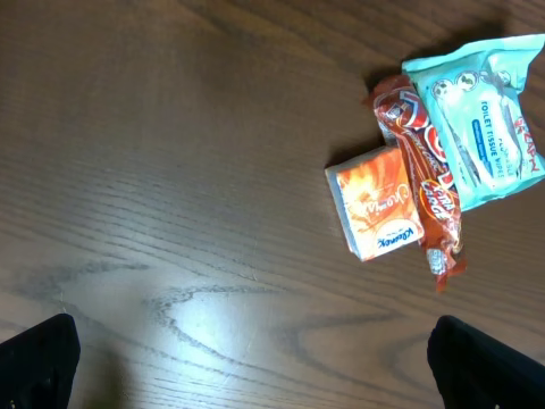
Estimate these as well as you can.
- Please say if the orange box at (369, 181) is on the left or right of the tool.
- Right
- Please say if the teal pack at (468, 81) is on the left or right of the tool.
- Right
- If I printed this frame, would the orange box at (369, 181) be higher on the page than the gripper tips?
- Yes
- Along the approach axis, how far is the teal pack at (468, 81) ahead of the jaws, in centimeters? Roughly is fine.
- 19 cm
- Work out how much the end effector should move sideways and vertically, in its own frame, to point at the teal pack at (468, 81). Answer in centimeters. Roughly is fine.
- 15 cm right and 4 cm up
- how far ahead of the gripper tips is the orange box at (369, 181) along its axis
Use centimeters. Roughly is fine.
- 17 cm
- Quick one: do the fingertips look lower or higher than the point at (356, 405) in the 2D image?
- Higher
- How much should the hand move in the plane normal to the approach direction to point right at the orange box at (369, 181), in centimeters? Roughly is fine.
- 8 cm right and 3 cm down
